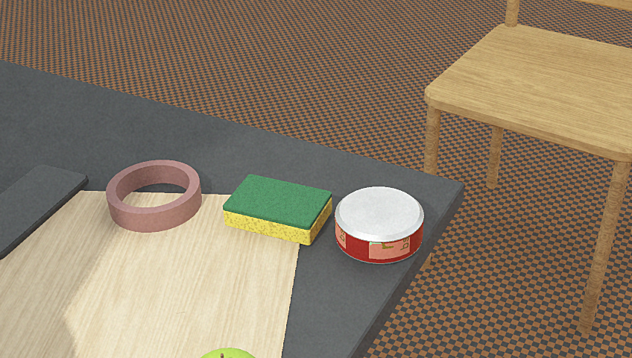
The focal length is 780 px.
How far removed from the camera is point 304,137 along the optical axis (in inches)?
90.59

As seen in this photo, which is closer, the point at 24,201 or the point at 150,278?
the point at 150,278

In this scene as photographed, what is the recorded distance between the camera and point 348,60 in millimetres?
2712

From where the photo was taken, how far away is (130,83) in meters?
2.62

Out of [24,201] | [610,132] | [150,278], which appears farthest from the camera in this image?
[610,132]

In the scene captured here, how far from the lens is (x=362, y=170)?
86.0cm

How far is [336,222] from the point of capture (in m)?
0.74

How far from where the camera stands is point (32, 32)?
2990 mm

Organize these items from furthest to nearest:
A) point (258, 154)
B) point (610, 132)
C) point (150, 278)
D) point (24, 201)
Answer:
1. point (610, 132)
2. point (258, 154)
3. point (24, 201)
4. point (150, 278)

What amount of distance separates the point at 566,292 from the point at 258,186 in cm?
114.9

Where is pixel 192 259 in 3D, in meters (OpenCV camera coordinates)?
(-0.118, 0.077, 0.743)

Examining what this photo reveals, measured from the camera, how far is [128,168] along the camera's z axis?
0.83m

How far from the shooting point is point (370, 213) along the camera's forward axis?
29.05 inches

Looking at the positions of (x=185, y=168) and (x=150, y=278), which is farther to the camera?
(x=185, y=168)

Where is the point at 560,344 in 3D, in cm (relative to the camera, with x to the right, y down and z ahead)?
(50.7, 34.2, 160.7)

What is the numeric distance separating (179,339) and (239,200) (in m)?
0.17

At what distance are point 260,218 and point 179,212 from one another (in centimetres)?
8.6

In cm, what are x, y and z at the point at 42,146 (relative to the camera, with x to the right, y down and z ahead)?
(-32.5, -3.9, 92.2)

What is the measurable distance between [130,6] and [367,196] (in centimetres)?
264.8

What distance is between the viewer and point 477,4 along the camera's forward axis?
3.08 meters

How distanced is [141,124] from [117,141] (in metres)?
0.04

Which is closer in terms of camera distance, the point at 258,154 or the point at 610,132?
the point at 258,154

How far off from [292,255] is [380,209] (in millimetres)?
95
